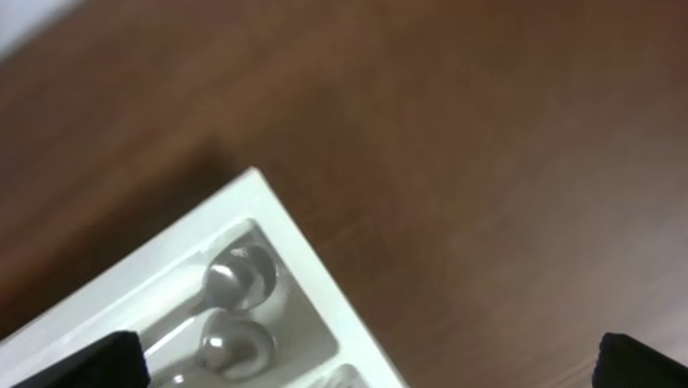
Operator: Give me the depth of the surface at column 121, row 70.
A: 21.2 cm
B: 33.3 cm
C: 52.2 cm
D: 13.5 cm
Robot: B
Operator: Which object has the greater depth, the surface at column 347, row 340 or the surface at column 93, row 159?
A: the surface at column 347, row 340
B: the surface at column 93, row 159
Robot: B
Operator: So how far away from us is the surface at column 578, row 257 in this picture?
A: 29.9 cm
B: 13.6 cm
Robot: A
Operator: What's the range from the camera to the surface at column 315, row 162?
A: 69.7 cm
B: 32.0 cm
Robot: B
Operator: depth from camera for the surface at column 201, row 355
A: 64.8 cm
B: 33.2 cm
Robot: B
